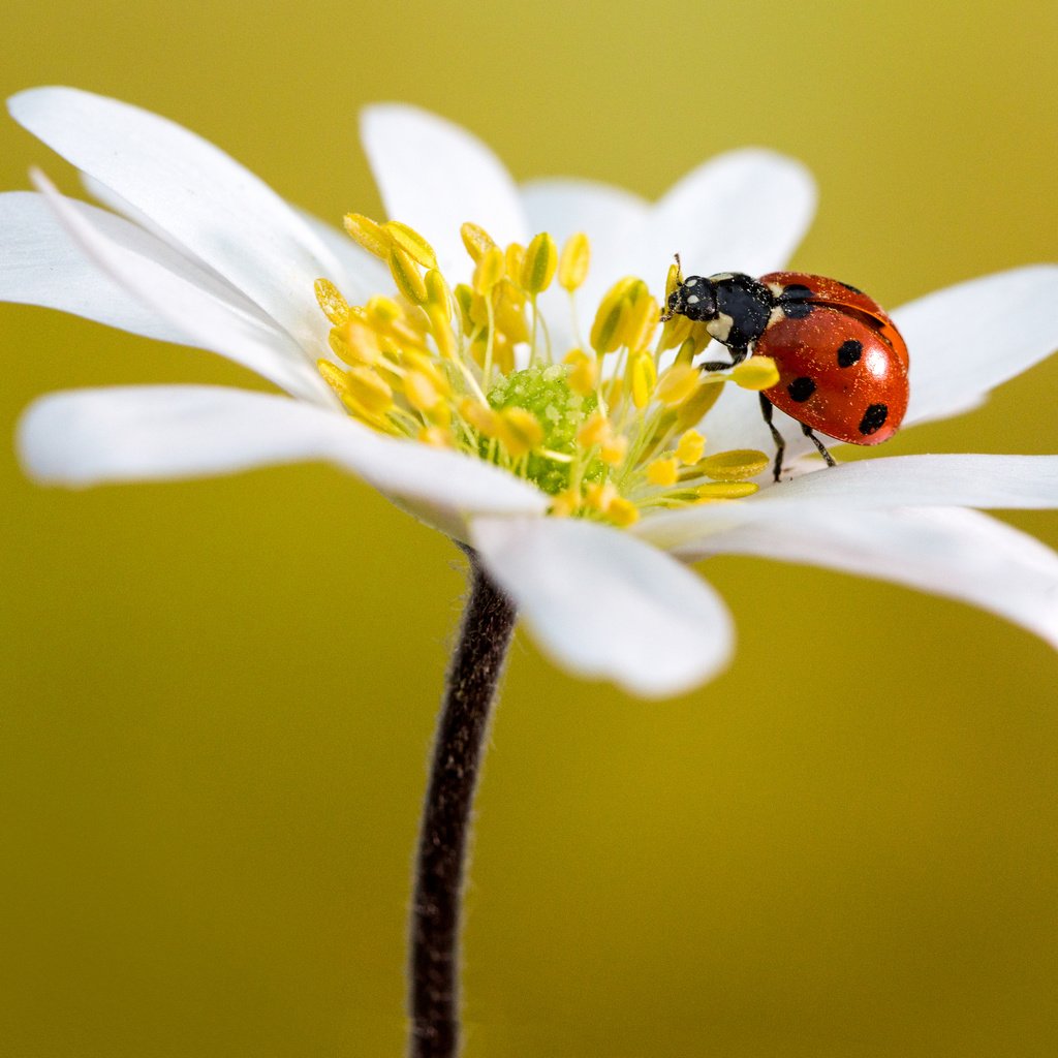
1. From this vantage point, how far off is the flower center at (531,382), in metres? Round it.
0.07 metres
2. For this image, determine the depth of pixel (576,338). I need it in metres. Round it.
0.07 metres
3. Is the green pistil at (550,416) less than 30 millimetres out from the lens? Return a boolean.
False
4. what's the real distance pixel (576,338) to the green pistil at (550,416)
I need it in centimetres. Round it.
1 centimetre
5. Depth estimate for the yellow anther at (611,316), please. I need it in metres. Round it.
0.07 metres
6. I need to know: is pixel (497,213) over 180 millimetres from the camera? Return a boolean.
False
